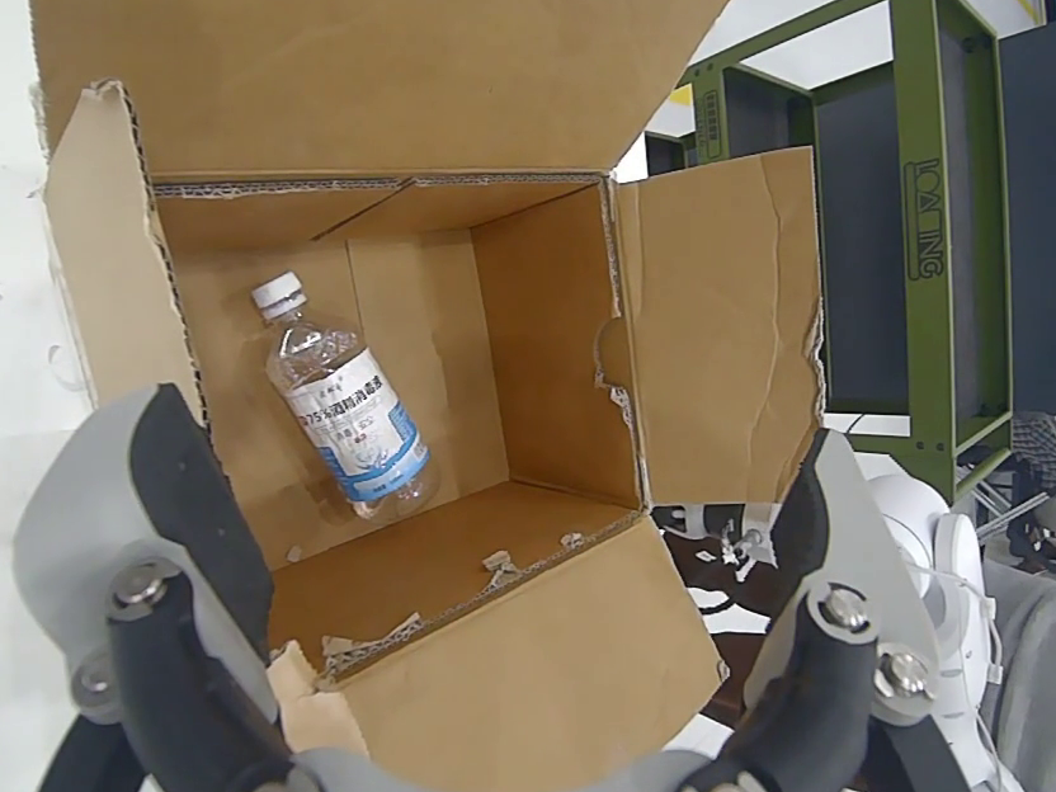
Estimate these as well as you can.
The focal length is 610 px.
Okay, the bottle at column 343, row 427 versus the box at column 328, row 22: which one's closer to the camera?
the box
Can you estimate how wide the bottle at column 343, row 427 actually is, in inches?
~2.2 in
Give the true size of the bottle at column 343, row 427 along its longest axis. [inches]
~5.6 in
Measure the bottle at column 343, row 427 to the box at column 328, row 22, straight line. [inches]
~7.8 in
